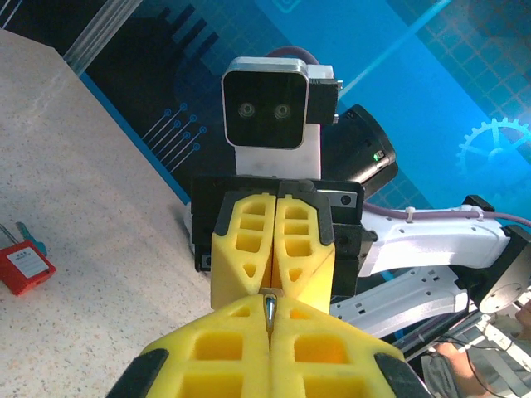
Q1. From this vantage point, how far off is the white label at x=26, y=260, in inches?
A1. 12.9 in

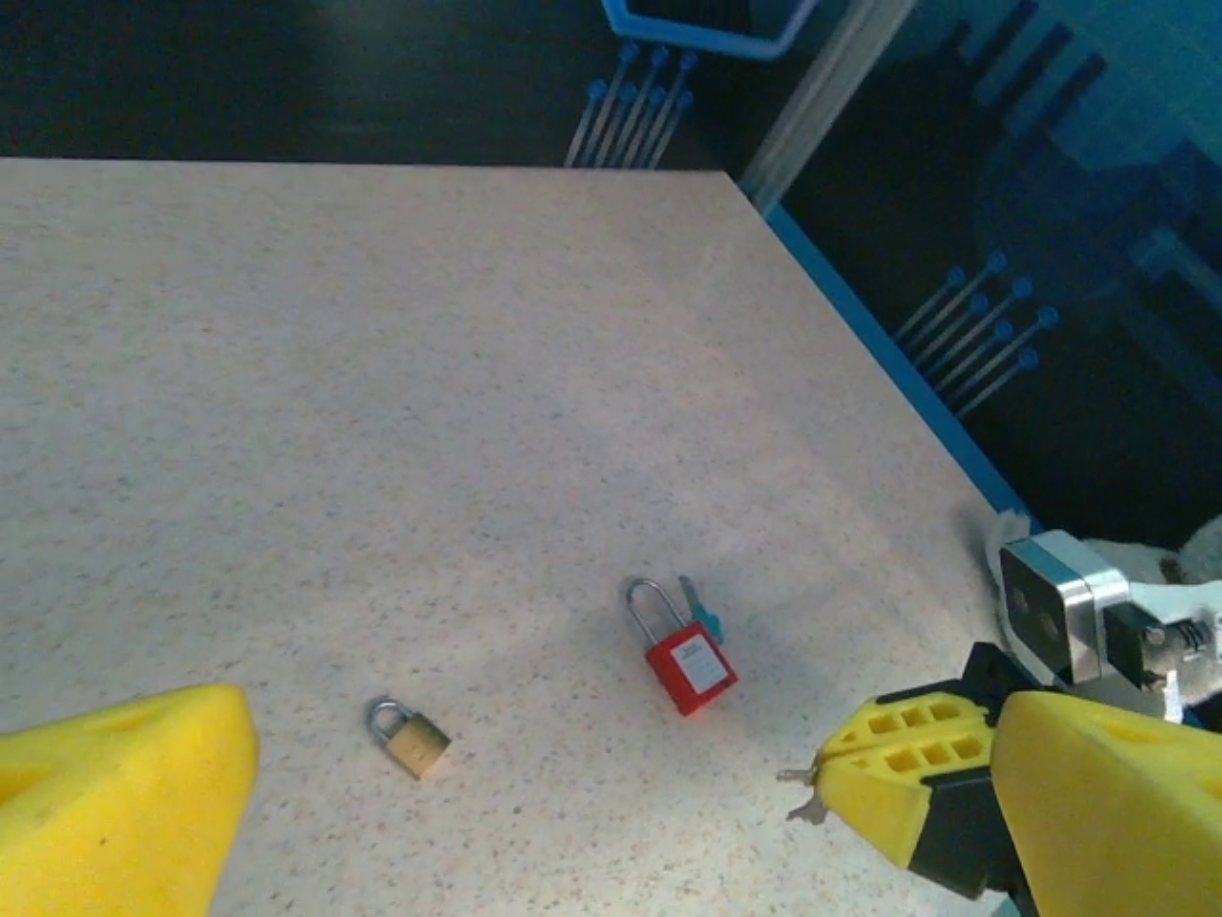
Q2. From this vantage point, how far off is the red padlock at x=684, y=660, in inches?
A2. 17.8 in

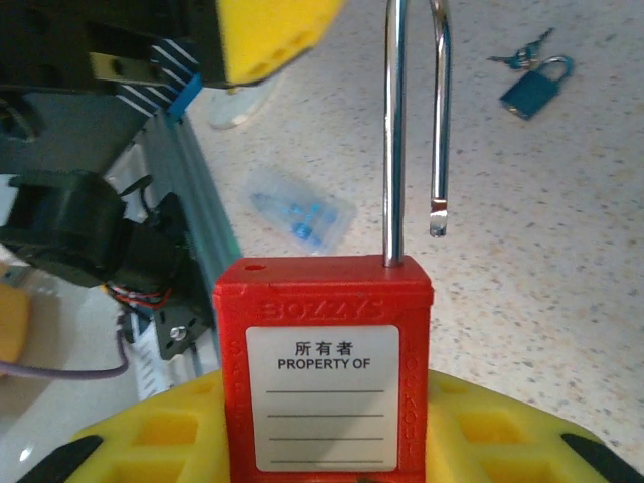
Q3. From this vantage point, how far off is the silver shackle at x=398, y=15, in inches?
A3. 2.8 in

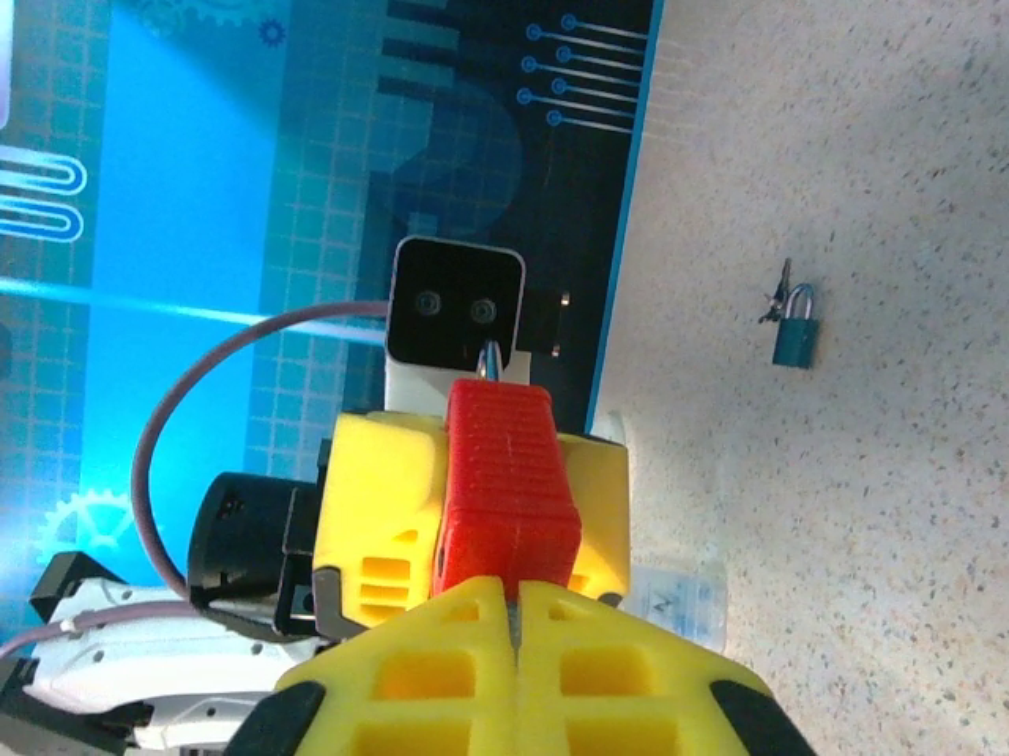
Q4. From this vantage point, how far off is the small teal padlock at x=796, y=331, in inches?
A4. 11.8 in

